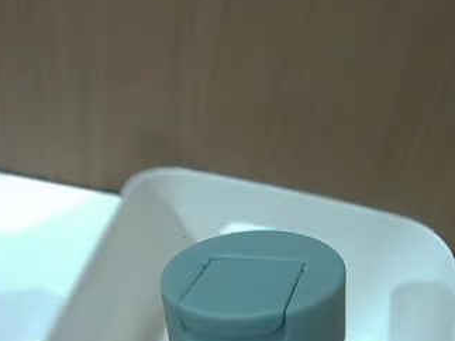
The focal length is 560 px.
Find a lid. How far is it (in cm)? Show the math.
Position in the image: (251, 298)
Edges: (165, 310), (344, 310)
Size in the image = 344 − 165 = 179 px
Physical size ≈ 4.1 cm
Distance = focal length × physical size / size in the image = 560 × 4.1 / 179 = 12.8 cm
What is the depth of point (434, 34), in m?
0.392
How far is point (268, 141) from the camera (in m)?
0.458
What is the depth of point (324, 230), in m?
0.347
